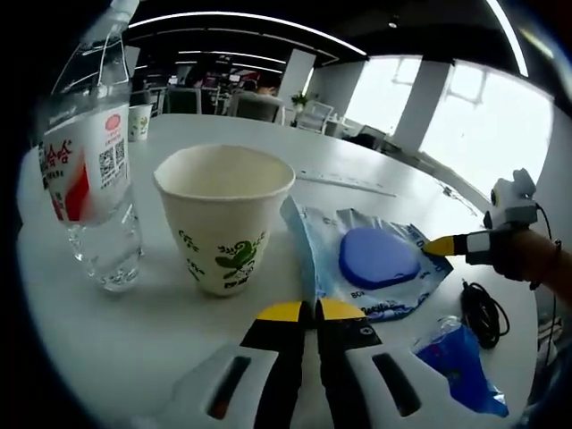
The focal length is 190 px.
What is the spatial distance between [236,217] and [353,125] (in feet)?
13.48

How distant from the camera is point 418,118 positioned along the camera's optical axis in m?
2.18

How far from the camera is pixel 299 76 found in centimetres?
416.4

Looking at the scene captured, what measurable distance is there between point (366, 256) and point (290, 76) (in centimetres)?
563.2

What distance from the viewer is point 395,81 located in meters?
2.50

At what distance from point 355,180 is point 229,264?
34.7cm

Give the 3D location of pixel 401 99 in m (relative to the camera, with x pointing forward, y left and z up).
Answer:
(2.468, -1.674, 2.080)

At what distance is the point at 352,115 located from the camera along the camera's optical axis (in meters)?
3.62

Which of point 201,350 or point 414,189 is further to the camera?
point 414,189

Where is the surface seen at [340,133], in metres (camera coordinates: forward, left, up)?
(2.911, -0.591, 1.449)

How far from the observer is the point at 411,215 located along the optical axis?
0.34m

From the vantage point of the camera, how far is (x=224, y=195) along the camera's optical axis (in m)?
0.12

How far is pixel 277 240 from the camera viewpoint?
0.17 m

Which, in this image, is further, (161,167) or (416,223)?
(416,223)

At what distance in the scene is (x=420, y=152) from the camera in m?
2.22

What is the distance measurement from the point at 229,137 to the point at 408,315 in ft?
1.58

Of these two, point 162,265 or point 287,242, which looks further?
point 287,242

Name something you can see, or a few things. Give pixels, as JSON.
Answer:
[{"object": "water bottle", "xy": [92, 170]}]
